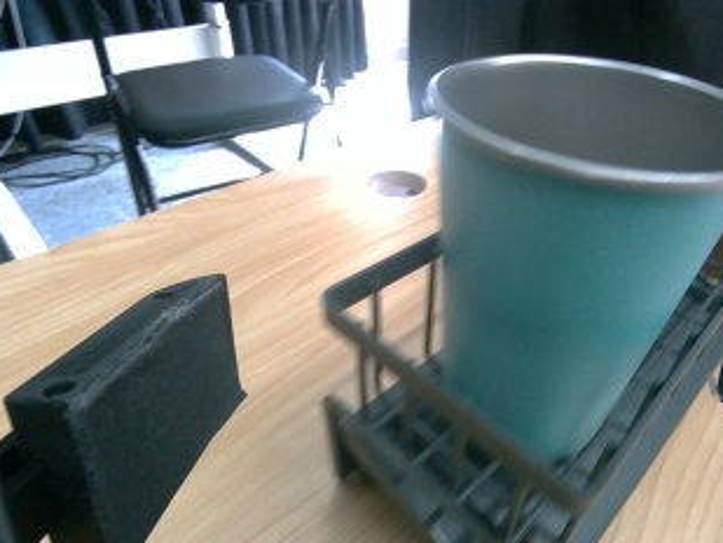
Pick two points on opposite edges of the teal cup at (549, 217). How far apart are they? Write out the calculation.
Actual size ≈ 7.1 cm
Endpoints: (444, 146), (676, 303)
Apparent size = √((676 - 444)² + (303 - 146)²) = 280 px
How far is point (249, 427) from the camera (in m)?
0.23
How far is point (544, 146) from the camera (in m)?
0.17
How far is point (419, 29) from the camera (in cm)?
138.9
